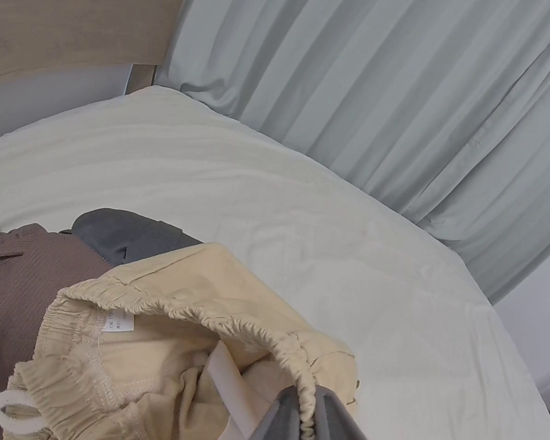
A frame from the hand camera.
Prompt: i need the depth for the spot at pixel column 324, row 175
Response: About 0.979 meters.

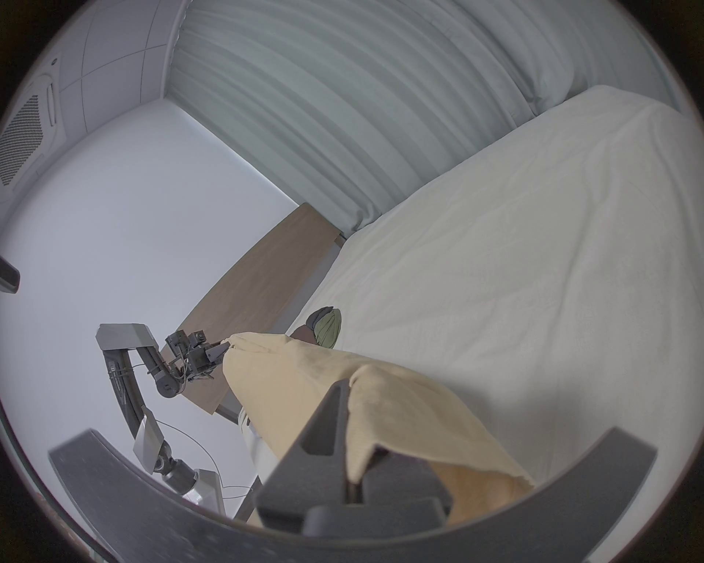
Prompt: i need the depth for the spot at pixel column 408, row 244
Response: About 0.641 meters.

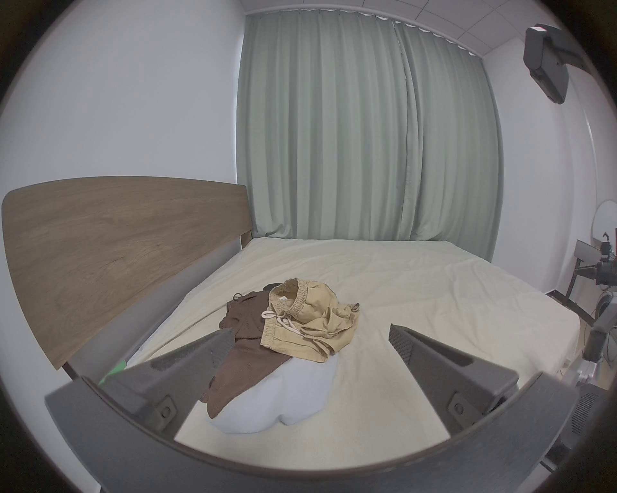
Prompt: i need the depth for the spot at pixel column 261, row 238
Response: About 1.413 meters.

